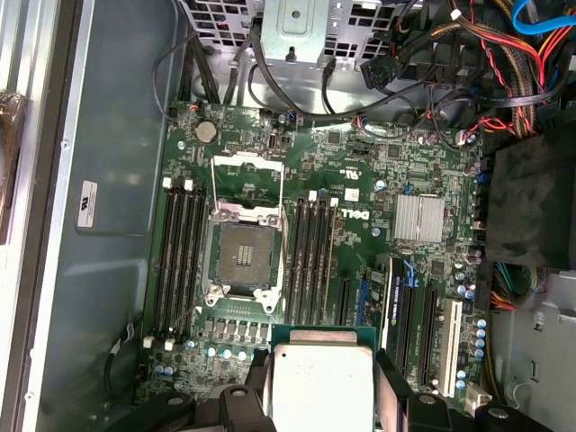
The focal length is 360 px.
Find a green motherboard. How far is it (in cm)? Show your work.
Location: (294, 220)
Edge pixels: (152, 251), (475, 284)
Size in the image = sqrt((475 - 152)^2 + (284 - 251)^2) = 325 px
Actual size ≈ 30.4 cm
Distance = focal length * actual size / size in the image = 360 * 30.4 / 325 = 33.7 cm
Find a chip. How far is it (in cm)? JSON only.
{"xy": [392, 148], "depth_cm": 34.1}
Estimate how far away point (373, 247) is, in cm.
33.8
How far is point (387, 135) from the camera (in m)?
0.342
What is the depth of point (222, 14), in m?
0.306
